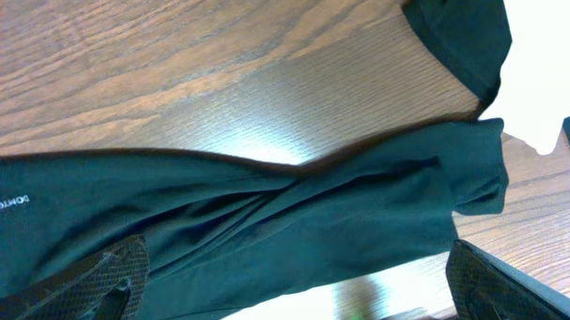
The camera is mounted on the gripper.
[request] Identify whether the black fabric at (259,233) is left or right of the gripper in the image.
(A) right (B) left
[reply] (B)
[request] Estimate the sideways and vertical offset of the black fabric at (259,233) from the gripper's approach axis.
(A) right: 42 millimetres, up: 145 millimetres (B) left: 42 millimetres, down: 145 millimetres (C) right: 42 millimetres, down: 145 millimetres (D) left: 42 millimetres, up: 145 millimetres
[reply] (B)
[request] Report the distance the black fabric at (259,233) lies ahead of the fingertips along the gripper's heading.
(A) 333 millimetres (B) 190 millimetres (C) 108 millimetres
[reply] (B)
